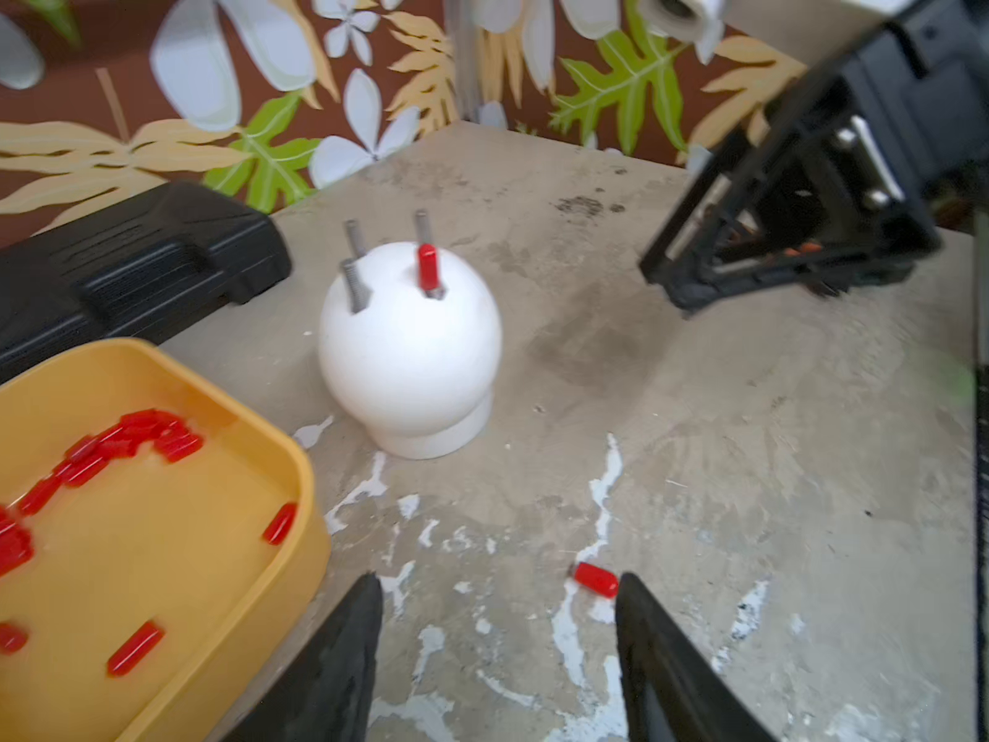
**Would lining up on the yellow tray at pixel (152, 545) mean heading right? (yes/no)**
no

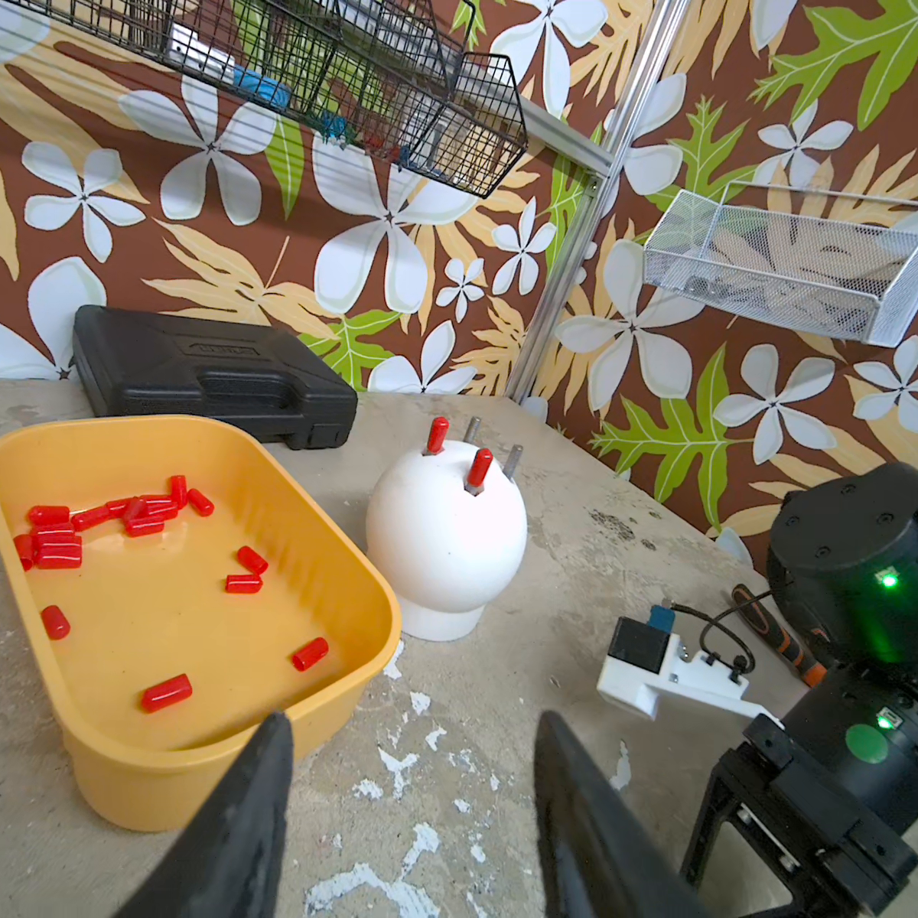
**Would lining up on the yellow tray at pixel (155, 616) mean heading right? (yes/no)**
no

